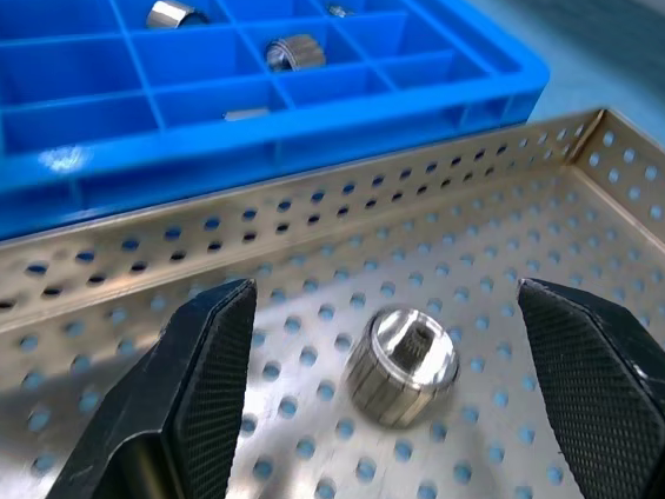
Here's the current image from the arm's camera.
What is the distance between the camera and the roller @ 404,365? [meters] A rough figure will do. 0.15 m
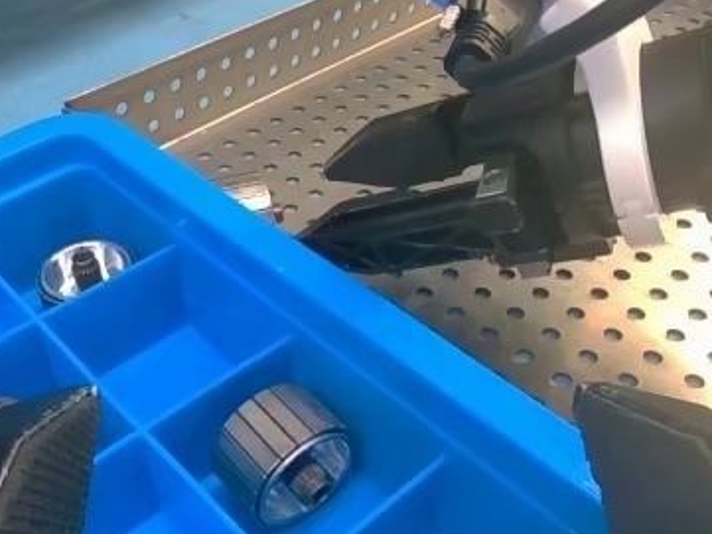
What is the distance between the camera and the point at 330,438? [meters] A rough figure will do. 0.20 m
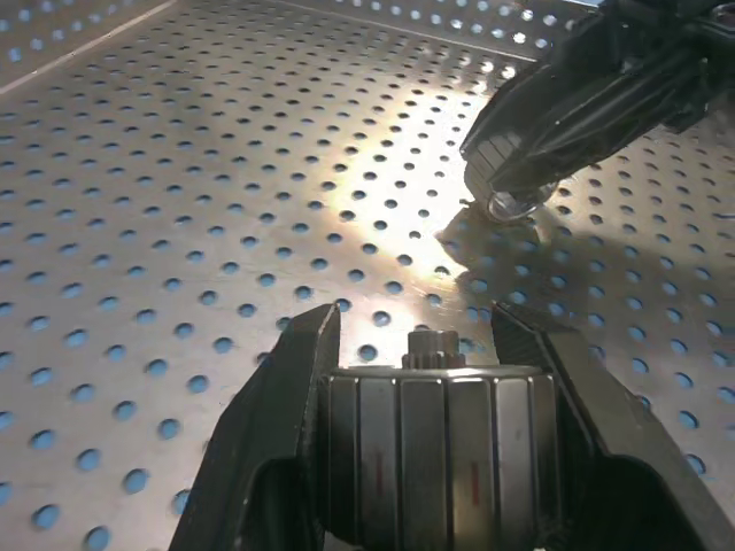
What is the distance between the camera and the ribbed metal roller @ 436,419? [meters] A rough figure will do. 0.07 m
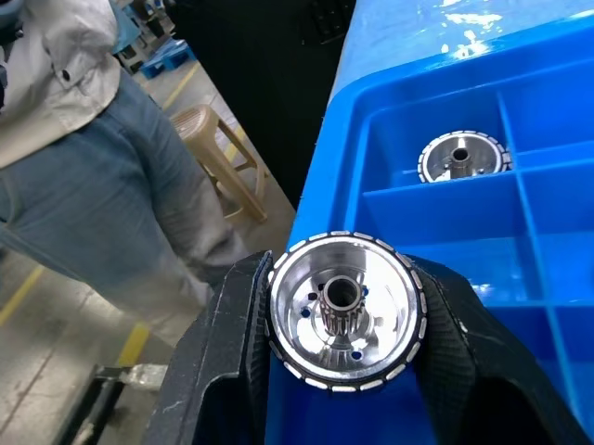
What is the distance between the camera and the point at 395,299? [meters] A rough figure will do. 0.08 m
